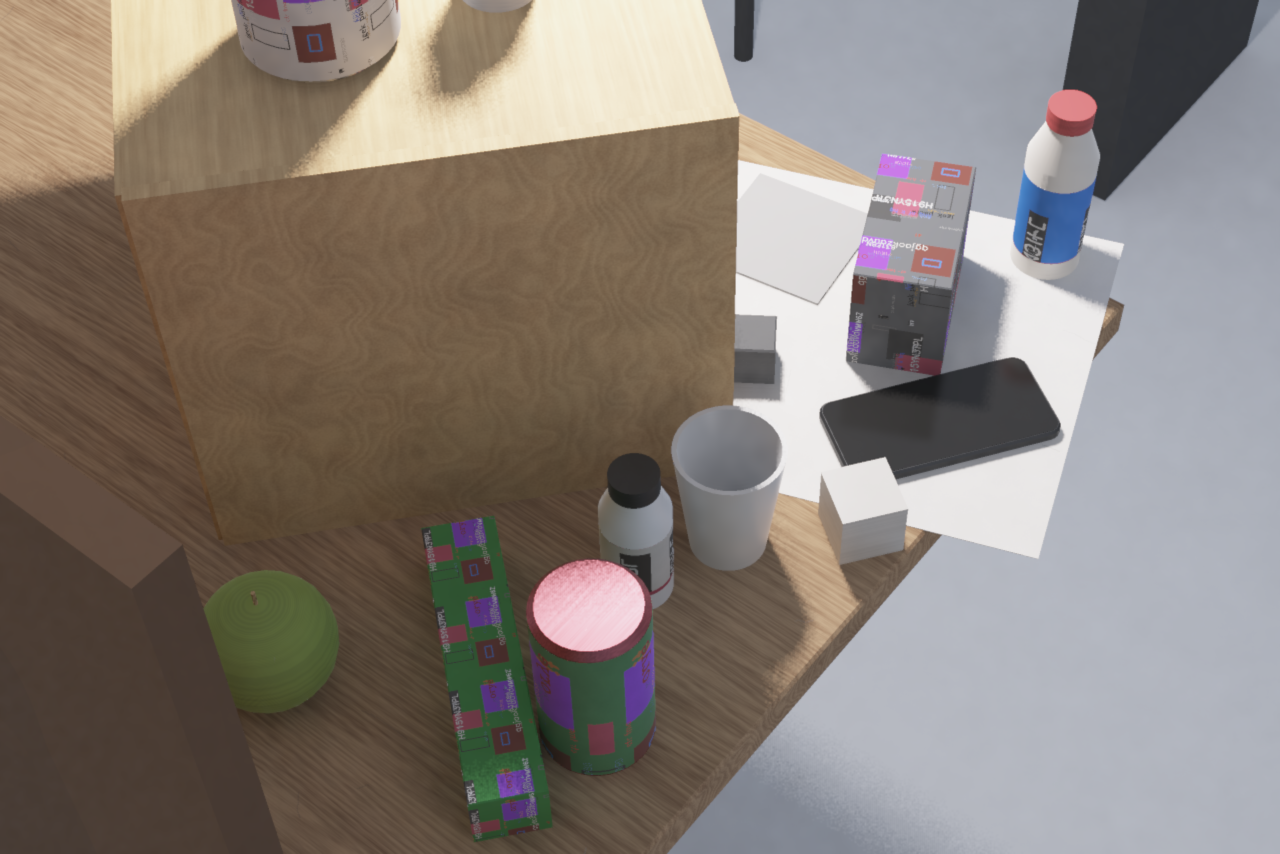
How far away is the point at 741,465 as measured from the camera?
1.208 meters

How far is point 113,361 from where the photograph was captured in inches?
52.41

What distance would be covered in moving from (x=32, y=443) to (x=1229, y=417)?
205.2cm

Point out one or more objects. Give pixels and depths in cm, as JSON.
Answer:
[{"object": "phone", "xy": [942, 418], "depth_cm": 127.2}, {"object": "bottle", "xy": [1056, 189], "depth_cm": 129.7}]

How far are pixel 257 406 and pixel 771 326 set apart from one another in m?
0.342

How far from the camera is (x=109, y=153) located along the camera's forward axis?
4.801 ft

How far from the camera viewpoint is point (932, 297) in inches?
49.30

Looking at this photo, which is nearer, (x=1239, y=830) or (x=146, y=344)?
(x=146, y=344)

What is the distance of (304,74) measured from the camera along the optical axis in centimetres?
105.4

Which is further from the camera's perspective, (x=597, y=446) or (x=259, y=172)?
(x=597, y=446)

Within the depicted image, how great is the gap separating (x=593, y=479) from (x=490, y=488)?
2.53 inches

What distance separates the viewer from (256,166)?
1.024 metres

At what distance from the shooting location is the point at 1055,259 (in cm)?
134.5

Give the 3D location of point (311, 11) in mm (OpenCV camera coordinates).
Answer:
(-167, -211, 1023)

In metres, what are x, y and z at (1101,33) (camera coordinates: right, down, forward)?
(0.578, -0.493, 2.521)

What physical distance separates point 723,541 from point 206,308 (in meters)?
0.327

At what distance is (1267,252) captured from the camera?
8.642 ft

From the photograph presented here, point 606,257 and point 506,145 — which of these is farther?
point 606,257
